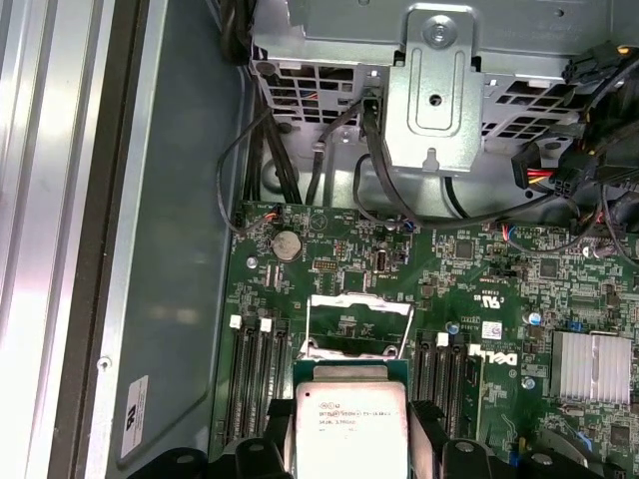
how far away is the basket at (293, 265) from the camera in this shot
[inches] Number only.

No basket in view

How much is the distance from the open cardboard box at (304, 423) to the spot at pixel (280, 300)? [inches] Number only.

Not in the image

So how far away from us is the motherboard at (479, 270) in this picture? [inches] Number only.

10.7

